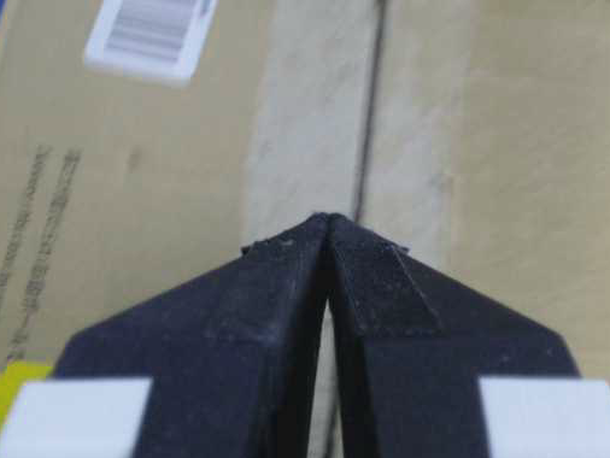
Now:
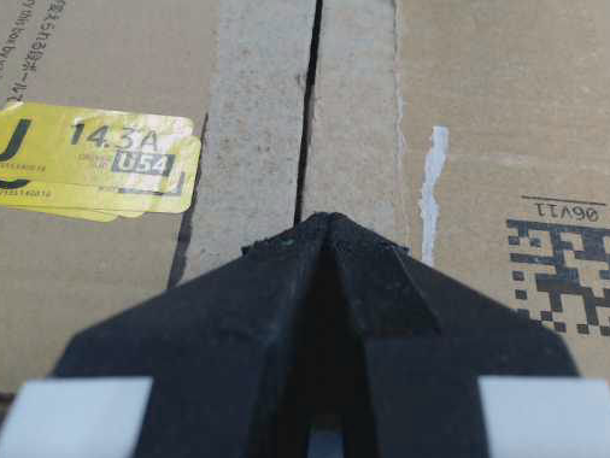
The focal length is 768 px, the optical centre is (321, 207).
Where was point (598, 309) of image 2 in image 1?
out of view
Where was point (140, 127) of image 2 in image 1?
hidden
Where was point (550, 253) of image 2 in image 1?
out of view
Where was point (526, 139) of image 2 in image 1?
hidden
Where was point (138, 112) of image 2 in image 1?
hidden
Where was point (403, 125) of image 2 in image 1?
hidden
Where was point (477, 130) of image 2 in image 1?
hidden
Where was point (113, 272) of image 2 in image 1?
out of view
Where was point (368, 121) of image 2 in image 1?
hidden
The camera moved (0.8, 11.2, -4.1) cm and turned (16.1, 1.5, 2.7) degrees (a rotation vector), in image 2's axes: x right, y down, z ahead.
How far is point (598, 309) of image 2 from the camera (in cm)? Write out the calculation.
Match in image 1: out of view, so can't triangulate
Estimated depth ≈ 17.5 cm
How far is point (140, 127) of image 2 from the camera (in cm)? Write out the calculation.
Match in image 1: hidden, so can't triangulate
Estimated depth ≈ 18.9 cm
